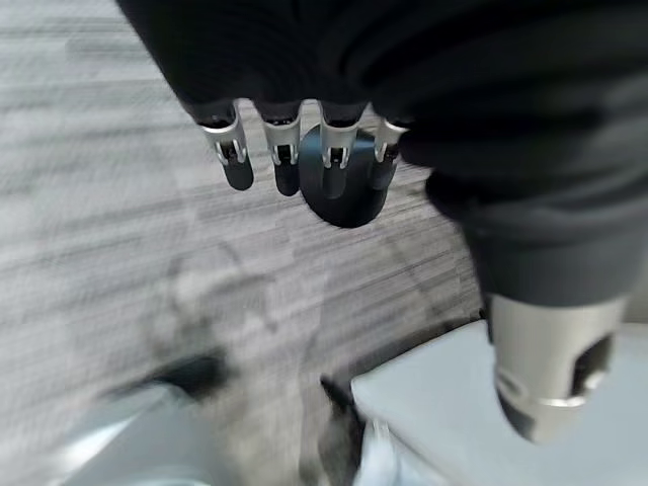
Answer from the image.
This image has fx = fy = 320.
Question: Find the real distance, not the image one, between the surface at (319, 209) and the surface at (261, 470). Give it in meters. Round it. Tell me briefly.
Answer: Close to 0.59m.

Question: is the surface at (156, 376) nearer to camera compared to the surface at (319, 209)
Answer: yes

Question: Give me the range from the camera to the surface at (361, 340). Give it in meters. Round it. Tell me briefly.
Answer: About 0.82m.

